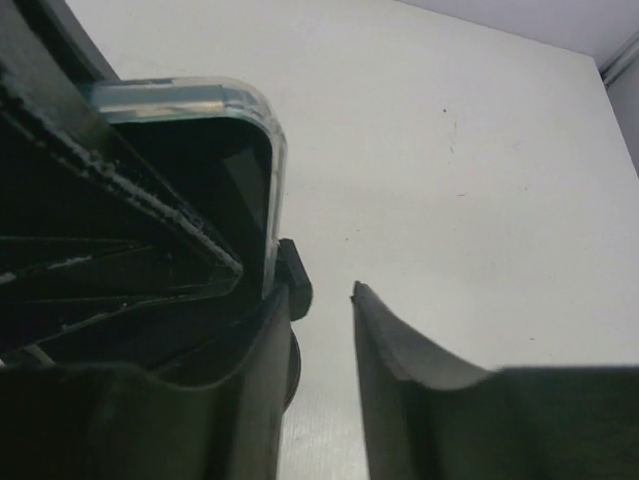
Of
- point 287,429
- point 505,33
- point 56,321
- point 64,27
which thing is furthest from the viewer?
point 505,33

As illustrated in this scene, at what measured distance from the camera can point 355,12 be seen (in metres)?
0.598

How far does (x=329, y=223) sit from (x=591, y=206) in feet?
1.151

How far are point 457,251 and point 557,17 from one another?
18.91 inches

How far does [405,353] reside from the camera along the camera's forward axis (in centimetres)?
8.5

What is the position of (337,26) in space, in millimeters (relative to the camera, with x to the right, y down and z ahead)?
(25, -302, 573)

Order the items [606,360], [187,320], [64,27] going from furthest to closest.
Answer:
[606,360], [187,320], [64,27]

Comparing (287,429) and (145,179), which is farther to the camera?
(287,429)

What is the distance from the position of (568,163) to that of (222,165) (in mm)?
571

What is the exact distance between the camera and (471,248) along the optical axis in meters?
0.437

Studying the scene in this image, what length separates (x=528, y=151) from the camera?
1.751 feet

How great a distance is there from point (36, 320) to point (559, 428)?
0.358ft

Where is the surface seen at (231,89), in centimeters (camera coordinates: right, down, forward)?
(-2.1, -3.6, 9.8)

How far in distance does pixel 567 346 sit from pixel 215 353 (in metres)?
0.427

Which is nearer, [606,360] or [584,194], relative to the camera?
[606,360]

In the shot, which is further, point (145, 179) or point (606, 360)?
point (606, 360)

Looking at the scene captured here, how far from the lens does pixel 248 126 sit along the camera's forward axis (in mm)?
100

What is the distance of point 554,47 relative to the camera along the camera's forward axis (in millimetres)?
677

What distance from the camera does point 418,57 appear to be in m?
0.580

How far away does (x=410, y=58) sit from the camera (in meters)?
0.574

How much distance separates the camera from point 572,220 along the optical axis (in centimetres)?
49.0

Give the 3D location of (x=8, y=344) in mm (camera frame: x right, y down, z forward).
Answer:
(-75, 25, 97)

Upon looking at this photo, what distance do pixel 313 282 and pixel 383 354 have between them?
0.951 ft
